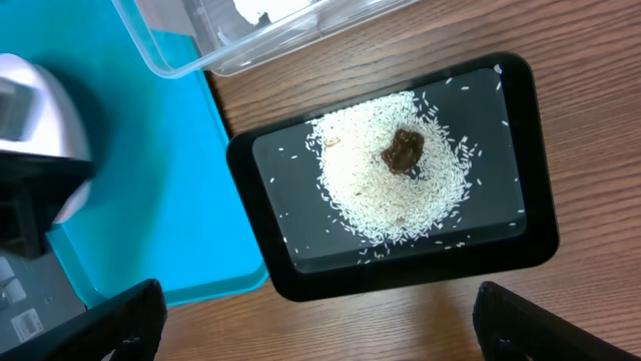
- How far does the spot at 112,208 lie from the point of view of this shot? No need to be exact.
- 16 inches
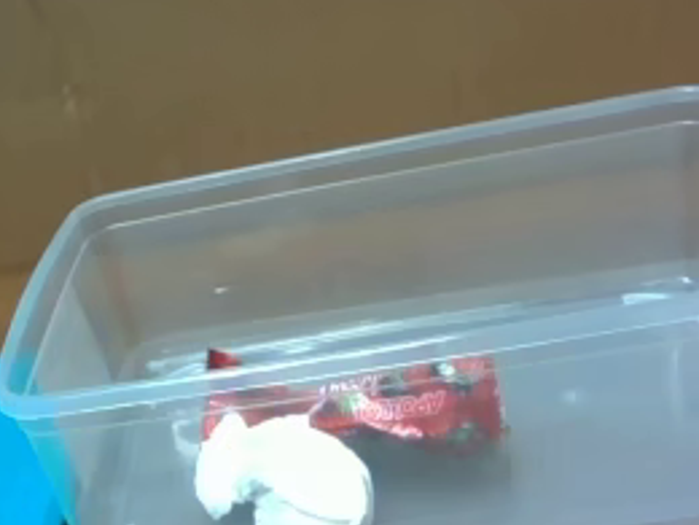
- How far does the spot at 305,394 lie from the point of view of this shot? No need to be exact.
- 11 inches
